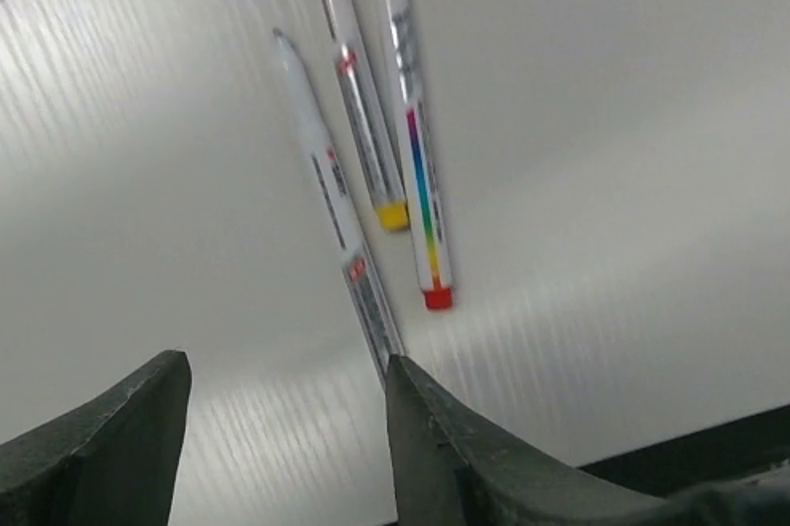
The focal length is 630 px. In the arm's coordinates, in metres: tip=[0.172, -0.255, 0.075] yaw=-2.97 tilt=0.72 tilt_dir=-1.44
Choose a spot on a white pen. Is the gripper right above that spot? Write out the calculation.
White pen: at (357, 264)
Spot straight below the gripper: (311, 321)
Gap right in the picture ≈ 0.015 m
Gap up in the picture ≈ 0.020 m
Picture right, in the arm's axes = (cos(yaw), sin(yaw)) = (cos(-2.97), sin(-2.97)) = (-0.985, -0.171)
Picture up, in the arm's axes = (-sin(yaw), cos(yaw)) = (0.171, -0.985)
Move = gap right × picture right + gap up × picture up = 0.015 × (-0.985, -0.171) + 0.020 × (0.171, -0.985) = (-0.011, -0.022) m
Target = tip + move = (0.172, -0.255) + (-0.011, -0.022) = (0.161, -0.277) m
Distance to move = √((-0.011)² + (-0.022)²) = 0.025 m
Lined up (within 0.02 m)? 0.025 ≥ 0.02, so no
